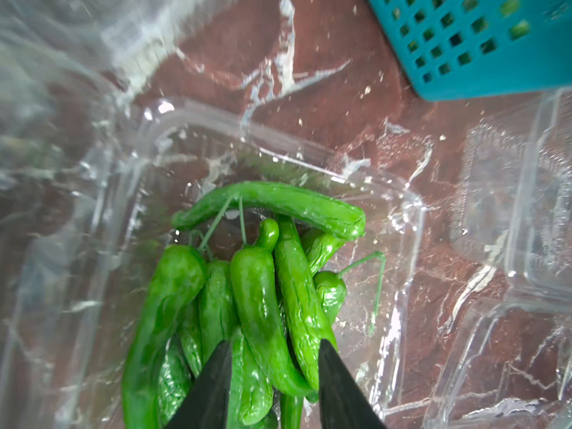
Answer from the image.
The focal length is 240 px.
the point at 534,406-the point at 159,124 closer to camera - The point at 159,124.
the small green peppers seen at 254,293 camera depth - 0.11m.
camera range to the point at 256,66 - 0.15m.
less depth (the point at 365,334 vs the point at 496,287) - The point at 365,334.
the point at 362,135 depth value - 0.17m.
distance from camera to the point at 514,393 - 0.24m.
